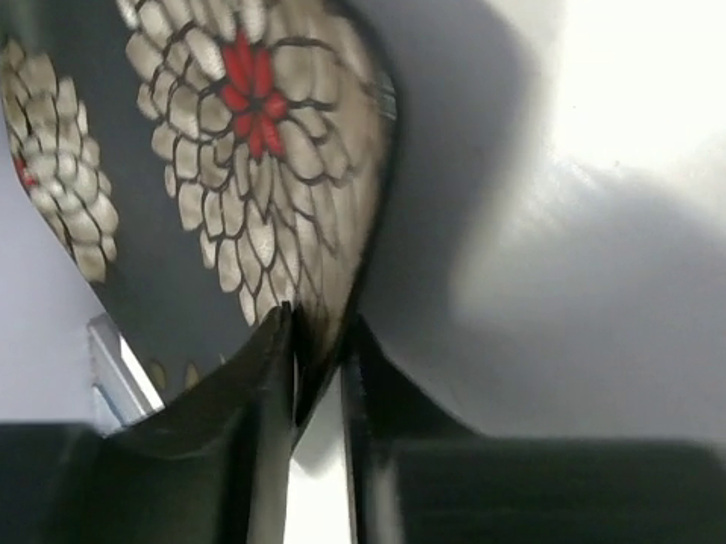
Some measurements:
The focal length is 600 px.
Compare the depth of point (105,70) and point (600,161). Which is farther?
Point (105,70)
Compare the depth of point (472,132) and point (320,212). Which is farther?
Point (320,212)
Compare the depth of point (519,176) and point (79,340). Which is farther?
Point (79,340)
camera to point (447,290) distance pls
118 millimetres
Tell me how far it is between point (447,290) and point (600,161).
43 millimetres
